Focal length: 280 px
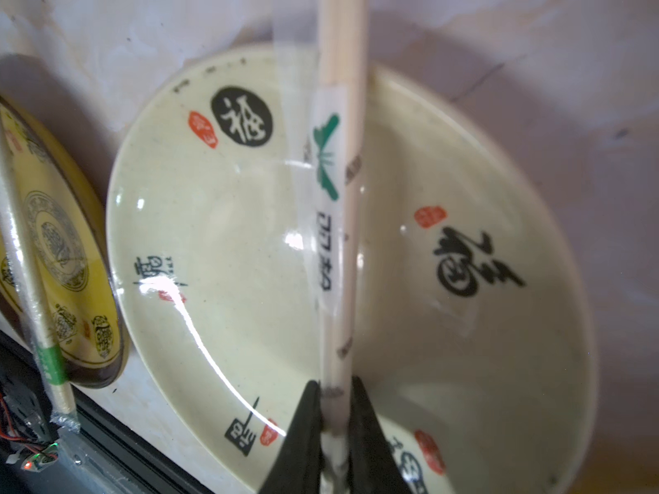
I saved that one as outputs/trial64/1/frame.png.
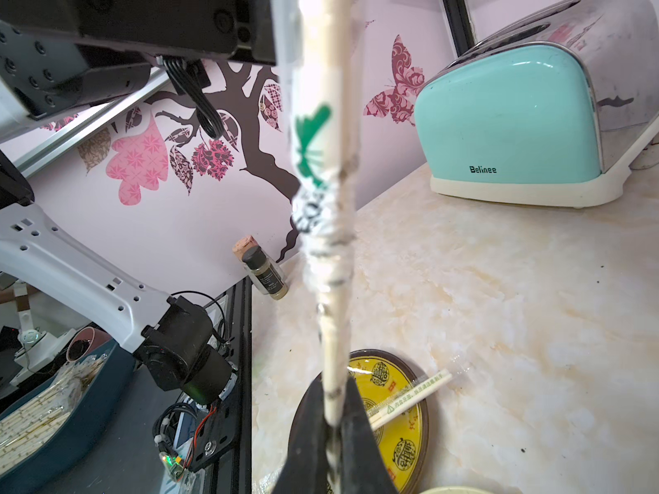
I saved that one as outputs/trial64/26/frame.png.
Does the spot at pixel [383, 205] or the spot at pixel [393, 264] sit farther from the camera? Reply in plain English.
My answer is the spot at pixel [383, 205].
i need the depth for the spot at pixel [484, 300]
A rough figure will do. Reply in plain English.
It's about 321 millimetres away.
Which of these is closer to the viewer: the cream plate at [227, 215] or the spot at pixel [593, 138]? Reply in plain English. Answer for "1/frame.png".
The spot at pixel [593, 138] is closer.
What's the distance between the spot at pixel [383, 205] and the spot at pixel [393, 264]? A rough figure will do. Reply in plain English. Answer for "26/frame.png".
Just about 210 millimetres.
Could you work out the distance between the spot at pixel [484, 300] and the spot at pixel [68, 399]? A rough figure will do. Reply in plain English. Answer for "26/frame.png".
Roughly 721 millimetres.
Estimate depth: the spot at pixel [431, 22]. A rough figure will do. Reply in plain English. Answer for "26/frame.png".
Close to 623 millimetres.
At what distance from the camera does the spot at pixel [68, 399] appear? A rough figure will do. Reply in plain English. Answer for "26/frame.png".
That's 526 millimetres.
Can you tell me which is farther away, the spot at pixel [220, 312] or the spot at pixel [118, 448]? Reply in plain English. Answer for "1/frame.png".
The spot at pixel [118, 448] is further.
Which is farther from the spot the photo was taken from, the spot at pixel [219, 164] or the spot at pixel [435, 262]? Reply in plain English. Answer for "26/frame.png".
The spot at pixel [219, 164] is further.
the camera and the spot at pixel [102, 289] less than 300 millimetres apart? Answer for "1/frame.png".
yes
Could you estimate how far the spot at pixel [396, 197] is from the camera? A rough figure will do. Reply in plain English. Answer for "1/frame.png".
The camera is 69 millimetres from the spot at pixel [396, 197].
